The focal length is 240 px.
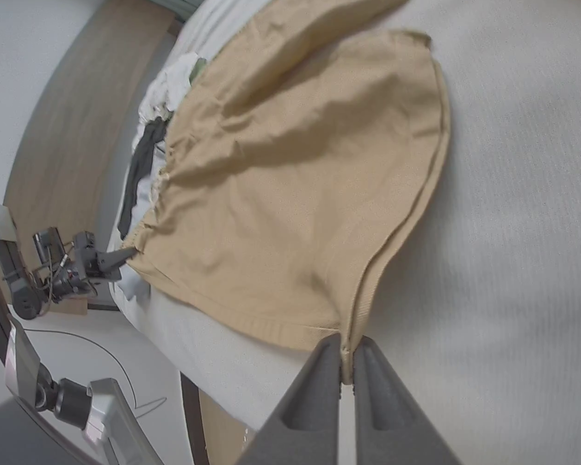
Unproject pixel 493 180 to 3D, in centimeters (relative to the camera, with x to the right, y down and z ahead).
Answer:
(10.3, -2.6, 9.3)

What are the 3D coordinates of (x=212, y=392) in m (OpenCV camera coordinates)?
(-0.102, 0.192, 0.265)

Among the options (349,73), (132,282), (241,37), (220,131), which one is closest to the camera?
(349,73)

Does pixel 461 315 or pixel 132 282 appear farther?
pixel 132 282

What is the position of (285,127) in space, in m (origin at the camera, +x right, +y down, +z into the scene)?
(-0.006, -0.084, 0.183)

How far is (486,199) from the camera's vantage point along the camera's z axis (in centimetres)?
9.5

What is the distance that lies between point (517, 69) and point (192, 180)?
35.2cm

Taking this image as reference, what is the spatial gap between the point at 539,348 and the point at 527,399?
0.096ft

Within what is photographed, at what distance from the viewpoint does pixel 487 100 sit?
93 millimetres

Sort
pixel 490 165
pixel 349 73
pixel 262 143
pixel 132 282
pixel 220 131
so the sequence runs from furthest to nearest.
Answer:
pixel 132 282 → pixel 220 131 → pixel 262 143 → pixel 349 73 → pixel 490 165

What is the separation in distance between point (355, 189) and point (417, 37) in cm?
12.1

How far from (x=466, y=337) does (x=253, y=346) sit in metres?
0.18

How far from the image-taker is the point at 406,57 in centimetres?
11.1

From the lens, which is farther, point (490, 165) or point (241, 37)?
point (241, 37)

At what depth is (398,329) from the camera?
4.90 inches

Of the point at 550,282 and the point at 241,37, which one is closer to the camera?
the point at 550,282

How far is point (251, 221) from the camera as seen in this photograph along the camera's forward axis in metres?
0.22

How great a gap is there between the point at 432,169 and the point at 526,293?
8.0 centimetres

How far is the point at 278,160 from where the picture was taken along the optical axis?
20.5 centimetres

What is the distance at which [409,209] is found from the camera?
102 millimetres

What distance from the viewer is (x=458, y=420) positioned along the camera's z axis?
0.298ft

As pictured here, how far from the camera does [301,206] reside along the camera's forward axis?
0.588 feet

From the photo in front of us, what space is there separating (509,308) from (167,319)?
1.455 ft
